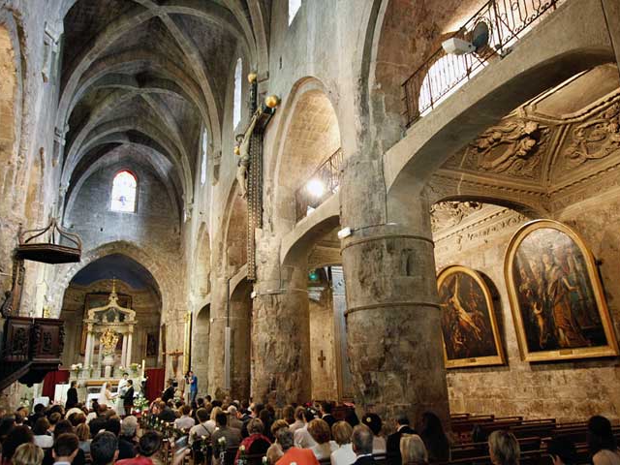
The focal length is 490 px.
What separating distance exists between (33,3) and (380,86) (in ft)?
21.5

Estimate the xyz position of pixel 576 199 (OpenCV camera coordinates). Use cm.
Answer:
(511, -64, 939)

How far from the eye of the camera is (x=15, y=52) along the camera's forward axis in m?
8.41

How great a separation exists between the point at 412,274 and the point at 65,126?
14964mm

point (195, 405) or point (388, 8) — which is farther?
point (195, 405)

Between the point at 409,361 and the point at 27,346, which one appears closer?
the point at 409,361

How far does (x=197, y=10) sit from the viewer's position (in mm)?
16194

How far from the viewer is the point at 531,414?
9.68 m

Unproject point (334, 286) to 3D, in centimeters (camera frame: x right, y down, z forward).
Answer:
(85, 186, 1701)

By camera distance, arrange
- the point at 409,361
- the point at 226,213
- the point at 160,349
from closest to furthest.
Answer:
the point at 409,361 → the point at 226,213 → the point at 160,349

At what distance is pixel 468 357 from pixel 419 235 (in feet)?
17.2

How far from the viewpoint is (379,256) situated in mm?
7061

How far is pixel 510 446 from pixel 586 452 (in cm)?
229

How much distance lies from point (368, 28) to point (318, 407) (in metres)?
7.58

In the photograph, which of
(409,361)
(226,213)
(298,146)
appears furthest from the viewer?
(226,213)

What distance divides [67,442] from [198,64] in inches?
641

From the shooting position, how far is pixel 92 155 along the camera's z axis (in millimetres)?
24734

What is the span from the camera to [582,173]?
9.19m

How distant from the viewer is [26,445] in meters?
3.03

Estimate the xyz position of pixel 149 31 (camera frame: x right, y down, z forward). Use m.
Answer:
(-6.03, -7.56, 18.58)

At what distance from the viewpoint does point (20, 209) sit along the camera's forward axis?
981cm

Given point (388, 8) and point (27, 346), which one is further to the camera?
point (27, 346)

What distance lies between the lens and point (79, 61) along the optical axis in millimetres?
16781
